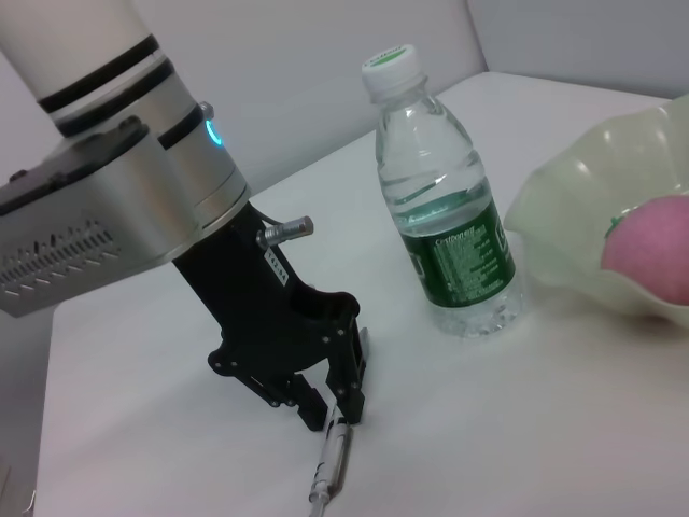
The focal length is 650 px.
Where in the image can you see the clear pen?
(332, 469)

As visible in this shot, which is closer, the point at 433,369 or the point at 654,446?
the point at 654,446

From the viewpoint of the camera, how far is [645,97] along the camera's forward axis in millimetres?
591

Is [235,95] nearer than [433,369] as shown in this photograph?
No

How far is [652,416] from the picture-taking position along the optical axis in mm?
313

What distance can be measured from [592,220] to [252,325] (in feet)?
0.784

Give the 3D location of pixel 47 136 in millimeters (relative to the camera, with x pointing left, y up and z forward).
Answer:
(326, 133, 708)

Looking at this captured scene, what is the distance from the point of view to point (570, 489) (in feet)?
0.977

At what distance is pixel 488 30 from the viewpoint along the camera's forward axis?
2.579 feet

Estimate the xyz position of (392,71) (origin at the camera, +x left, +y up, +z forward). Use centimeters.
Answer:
(-2.1, 9.7, 33.6)

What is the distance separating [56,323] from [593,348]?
1.851 ft

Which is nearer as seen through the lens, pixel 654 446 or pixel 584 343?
pixel 654 446

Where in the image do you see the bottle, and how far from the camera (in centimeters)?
(452, 238), 36.9 centimeters

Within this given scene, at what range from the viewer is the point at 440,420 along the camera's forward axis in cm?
36.4

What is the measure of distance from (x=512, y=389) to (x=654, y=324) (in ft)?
0.277

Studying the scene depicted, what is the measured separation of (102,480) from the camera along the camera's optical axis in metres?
0.440

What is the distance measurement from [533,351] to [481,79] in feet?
1.706

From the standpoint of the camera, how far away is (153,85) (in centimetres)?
26.1

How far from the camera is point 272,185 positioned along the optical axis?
79.3cm
